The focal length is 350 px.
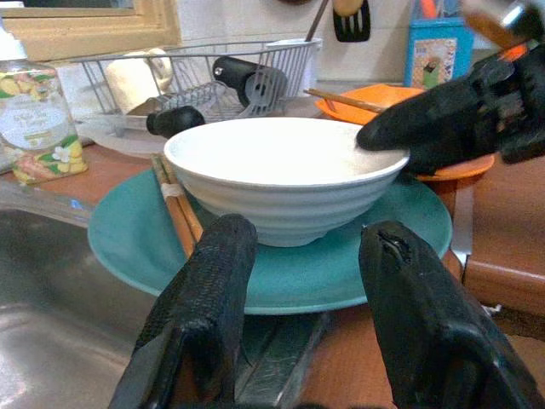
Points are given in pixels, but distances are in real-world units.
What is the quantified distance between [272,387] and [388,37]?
2.402 ft

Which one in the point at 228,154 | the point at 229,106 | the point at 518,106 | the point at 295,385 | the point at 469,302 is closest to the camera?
the point at 469,302

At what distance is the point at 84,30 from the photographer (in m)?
0.553

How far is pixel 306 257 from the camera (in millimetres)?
215

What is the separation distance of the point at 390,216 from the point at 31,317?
408 millimetres

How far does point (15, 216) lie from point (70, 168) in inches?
3.64

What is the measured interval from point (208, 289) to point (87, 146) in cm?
53.3

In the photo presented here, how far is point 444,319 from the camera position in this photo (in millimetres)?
60

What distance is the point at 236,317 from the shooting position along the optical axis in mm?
73

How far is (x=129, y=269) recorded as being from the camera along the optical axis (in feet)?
0.559

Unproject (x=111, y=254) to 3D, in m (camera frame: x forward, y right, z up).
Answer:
(0.183, -0.087, -0.027)

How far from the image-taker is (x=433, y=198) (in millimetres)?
237

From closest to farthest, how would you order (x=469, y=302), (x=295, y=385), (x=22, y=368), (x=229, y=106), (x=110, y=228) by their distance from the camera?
(x=469, y=302) < (x=295, y=385) < (x=110, y=228) < (x=22, y=368) < (x=229, y=106)

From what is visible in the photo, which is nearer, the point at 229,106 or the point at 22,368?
the point at 22,368

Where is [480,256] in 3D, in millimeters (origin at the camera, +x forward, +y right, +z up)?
(239, 144, -37)

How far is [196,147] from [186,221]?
91 millimetres

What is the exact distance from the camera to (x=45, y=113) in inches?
14.90

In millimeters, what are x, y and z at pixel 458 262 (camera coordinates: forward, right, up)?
(238, 128, -41)

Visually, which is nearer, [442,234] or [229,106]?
[442,234]

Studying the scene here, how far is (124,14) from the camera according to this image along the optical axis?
66.2cm

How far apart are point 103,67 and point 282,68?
0.970 feet

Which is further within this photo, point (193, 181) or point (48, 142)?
point (48, 142)

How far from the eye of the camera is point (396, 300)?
75 millimetres
